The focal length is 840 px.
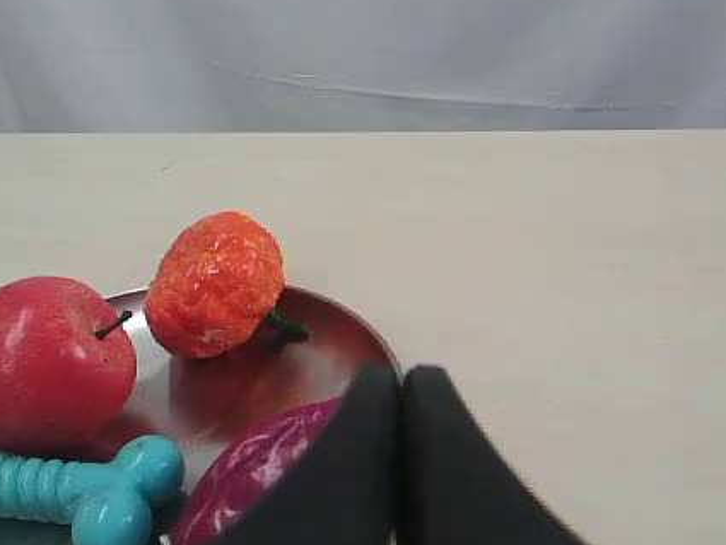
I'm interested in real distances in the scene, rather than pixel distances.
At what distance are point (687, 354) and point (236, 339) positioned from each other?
230mm

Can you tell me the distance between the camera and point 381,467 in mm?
91

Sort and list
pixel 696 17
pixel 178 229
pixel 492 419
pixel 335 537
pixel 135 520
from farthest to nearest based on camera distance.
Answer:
pixel 696 17
pixel 178 229
pixel 492 419
pixel 135 520
pixel 335 537

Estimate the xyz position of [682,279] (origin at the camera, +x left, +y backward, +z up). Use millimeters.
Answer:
(-182, -479, -4)

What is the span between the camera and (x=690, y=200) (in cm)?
55.2

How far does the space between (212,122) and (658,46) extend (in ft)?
1.757

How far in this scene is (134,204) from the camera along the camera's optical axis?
0.649m

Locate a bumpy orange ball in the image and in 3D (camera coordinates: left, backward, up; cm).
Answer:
(216, 284), at (7.4, -42.8, -0.6)

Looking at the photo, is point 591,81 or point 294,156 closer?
point 294,156

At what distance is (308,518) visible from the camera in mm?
77

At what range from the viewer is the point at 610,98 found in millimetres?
962

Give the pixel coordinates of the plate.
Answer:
(221, 390)

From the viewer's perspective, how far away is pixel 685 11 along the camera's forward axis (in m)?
0.891

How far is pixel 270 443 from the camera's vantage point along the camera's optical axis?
0.358 meters

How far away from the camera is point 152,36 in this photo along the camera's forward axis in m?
0.995

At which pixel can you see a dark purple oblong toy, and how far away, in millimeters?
[255,463], 349 millimeters

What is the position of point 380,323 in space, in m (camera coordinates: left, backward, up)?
(-0.010, -0.477, -0.029)

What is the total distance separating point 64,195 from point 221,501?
1.365ft

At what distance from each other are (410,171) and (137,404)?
289 millimetres

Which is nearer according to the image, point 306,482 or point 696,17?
point 306,482

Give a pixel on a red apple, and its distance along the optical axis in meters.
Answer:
(38, 361), 0.383 meters
